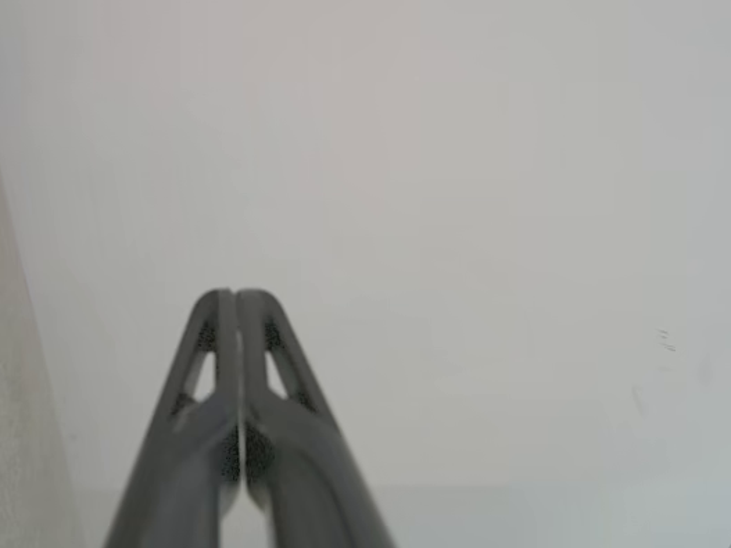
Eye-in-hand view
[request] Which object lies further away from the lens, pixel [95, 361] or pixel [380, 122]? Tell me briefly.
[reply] Pixel [95, 361] is the farther one.
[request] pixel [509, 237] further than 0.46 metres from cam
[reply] yes
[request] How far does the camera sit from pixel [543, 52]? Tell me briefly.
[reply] Depth: 0.598 metres.
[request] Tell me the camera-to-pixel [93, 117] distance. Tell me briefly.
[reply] 0.574 metres, roughly.
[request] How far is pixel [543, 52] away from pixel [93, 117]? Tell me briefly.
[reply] 0.393 metres or so.
